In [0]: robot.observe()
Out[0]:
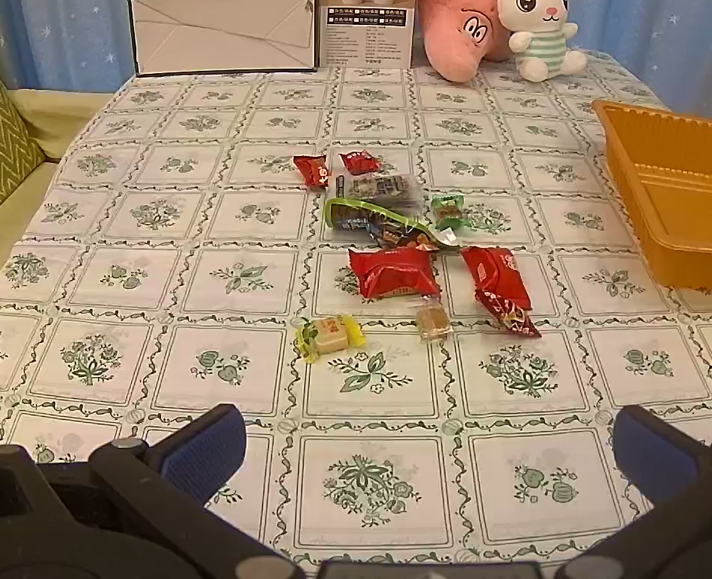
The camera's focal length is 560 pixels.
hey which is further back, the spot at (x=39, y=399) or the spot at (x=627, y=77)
The spot at (x=627, y=77)
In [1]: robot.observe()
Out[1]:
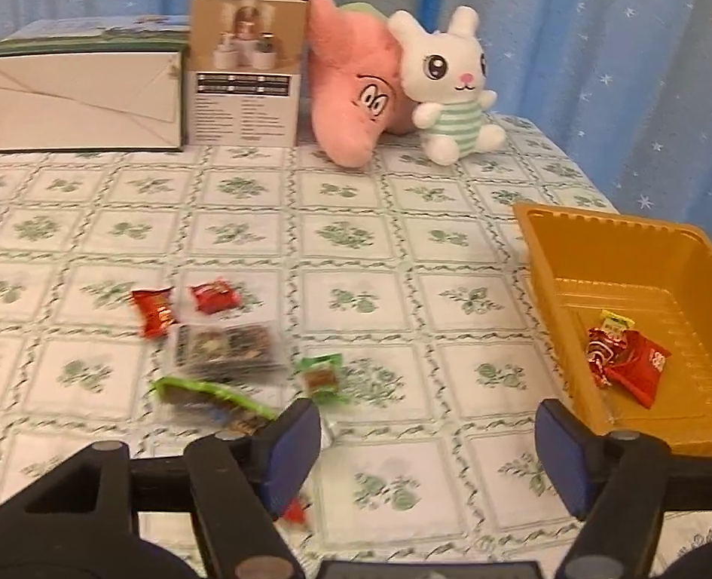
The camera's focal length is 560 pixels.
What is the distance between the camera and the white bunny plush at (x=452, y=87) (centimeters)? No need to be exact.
61 centimeters
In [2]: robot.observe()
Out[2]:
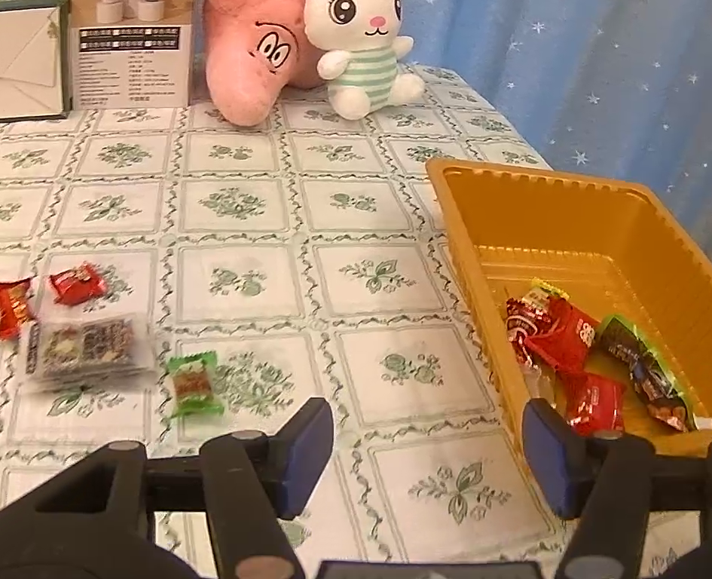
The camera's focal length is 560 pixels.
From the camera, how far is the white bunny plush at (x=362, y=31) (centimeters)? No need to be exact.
53 centimeters
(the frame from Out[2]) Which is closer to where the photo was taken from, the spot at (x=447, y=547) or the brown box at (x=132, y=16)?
The spot at (x=447, y=547)
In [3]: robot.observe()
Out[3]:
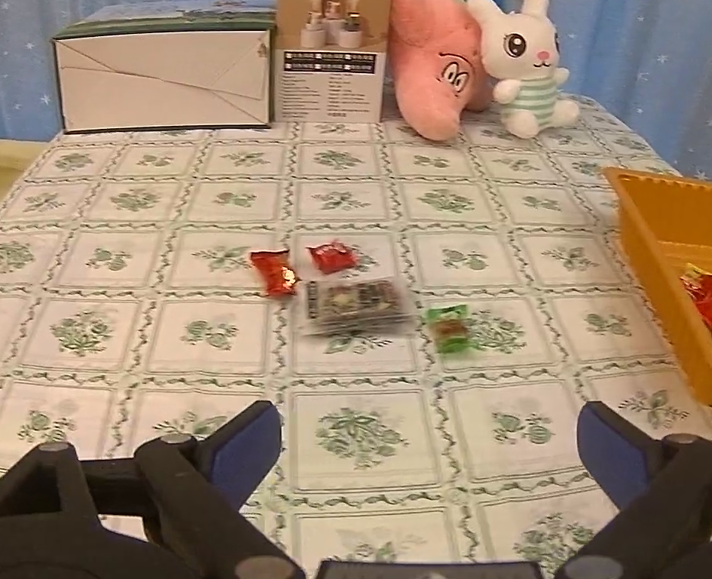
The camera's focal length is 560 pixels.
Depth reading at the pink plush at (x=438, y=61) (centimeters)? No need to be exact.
64 centimeters
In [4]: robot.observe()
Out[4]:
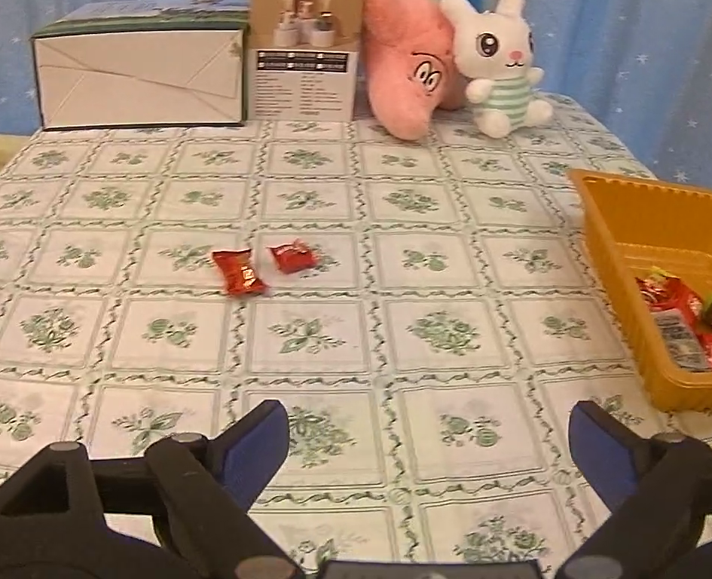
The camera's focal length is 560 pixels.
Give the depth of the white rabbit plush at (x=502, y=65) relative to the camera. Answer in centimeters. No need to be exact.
62 centimeters
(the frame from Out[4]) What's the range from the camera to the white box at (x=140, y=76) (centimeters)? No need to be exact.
60 centimeters
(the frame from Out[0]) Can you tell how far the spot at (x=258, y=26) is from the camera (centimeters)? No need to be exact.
70 centimeters
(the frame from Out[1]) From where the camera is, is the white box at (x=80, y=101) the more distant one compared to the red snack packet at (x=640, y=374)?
Yep
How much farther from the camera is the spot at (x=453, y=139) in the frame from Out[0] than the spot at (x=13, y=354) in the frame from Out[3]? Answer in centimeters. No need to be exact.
24 centimeters
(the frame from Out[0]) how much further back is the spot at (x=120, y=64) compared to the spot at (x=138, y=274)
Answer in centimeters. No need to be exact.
77 centimeters
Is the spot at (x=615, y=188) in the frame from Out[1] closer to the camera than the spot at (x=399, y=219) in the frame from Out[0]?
Nope
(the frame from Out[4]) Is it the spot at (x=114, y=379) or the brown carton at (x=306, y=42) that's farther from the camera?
The brown carton at (x=306, y=42)
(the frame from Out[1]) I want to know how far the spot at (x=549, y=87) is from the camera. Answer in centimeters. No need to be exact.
86 centimeters
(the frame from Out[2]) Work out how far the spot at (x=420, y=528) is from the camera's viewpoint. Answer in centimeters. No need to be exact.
26 centimeters
